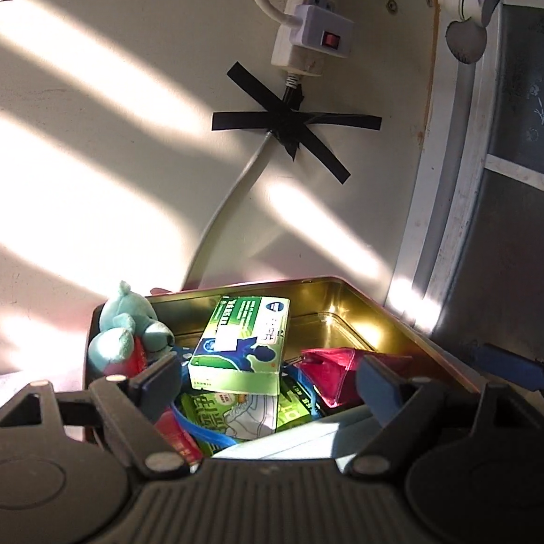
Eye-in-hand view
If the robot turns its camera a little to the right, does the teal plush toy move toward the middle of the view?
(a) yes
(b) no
(b)
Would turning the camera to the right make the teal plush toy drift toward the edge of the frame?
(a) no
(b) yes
(b)
